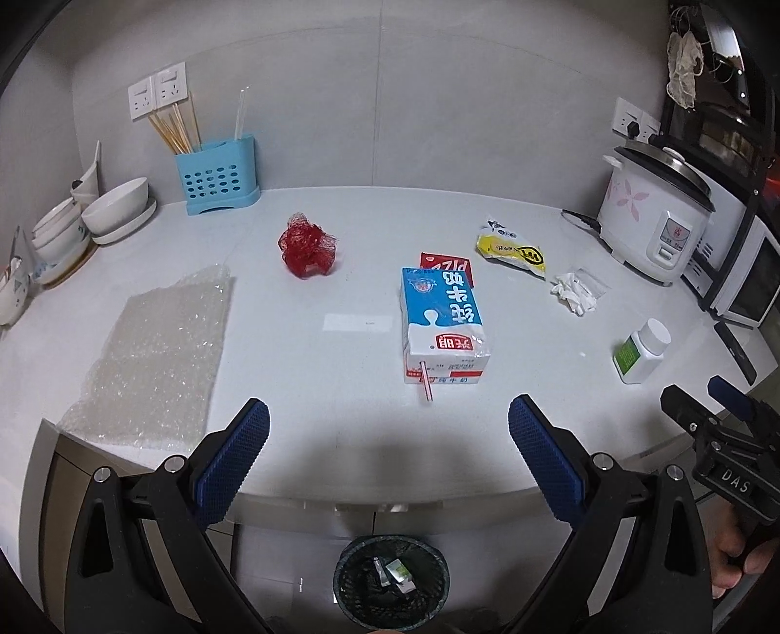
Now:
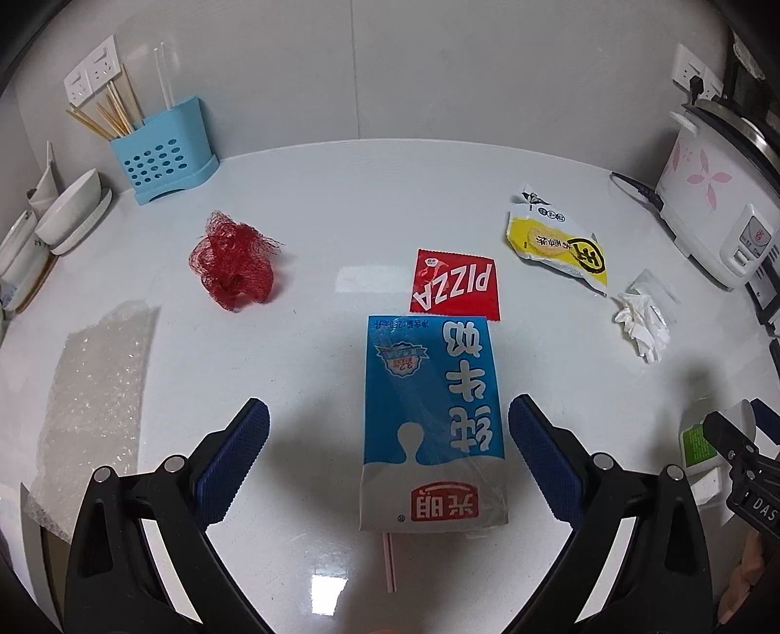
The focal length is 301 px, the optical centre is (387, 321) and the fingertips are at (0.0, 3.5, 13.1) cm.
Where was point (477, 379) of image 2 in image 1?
[462, 293]
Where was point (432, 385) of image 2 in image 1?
[439, 295]
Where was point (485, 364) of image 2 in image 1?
[466, 288]
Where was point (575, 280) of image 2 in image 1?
[523, 271]
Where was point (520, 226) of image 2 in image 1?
[485, 239]
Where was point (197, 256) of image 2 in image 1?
[284, 238]
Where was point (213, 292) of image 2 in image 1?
[290, 265]
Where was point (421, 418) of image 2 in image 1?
[436, 308]
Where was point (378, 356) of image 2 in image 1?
[409, 283]
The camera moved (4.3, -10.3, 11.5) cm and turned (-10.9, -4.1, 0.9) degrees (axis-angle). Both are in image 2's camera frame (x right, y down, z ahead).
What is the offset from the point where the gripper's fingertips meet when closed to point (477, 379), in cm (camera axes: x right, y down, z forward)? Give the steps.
In image 1: (462, 293)
Lens distortion: small
Without the rotation = (462, 293) rotated by (10.9, 4.1, -0.9) degrees = (488, 231)
Shift in y = 231 − 379 = -148 px
Pixels from centre = 231 − 321 = -90 px
Depth = (focal length × move down − pixels from centre × move ahead) ÷ shift = (301 × (-10.3) − (-90) × 11.5) ÷ (-148) = (-3100.3 − (-1035)) ÷ (-148) = -2065.3 ÷ (-148) = 14.0 cm
Right of the camera ≈ 4.3 cm
Down from the camera ≈ 2.8 cm
From the fingertips = (right, down, depth) − fingertips = (4.3, 2.8, 14.0) − (0.0, 3.5, 13.1) = (4.3, -0.7, 0.9) cm
Is that point where the fingertips would close? maybe
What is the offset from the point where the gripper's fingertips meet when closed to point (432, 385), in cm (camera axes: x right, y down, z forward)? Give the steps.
In image 1: (439, 295)
Lens distortion: small
Without the rotation = (439, 295) rotated by (10.9, 4.1, -0.9) degrees = (463, 234)
Shift in y = 234 − 385 = -151 px
Pixels from centre = 234 − 321 = -87 px
Depth = (focal length × move down − pixels from centre × move ahead) ÷ shift = (301 × (-10.3) − (-87) × 11.5) ÷ (-151) = (-3100.3 − (-1000.5)) ÷ (-151) = -2099.8 ÷ (-151) = 13.9 cm
Right of the camera = (x − centre x) × depth ÷ focal length = (432 − 387) × 13.9 ÷ 301 = 2.1 cm
Down from the camera = (y − centre y) × depth ÷ focal length = (385 − 321) × 13.9 ÷ 301 = 3.0 cm
From the fingertips = (right, down, depth) − fingertips = (2.1, 3.0, 13.9) − (0.0, 3.5, 13.1) = (2.1, -0.5, 0.8) cm
Is that point where the fingertips would close? maybe
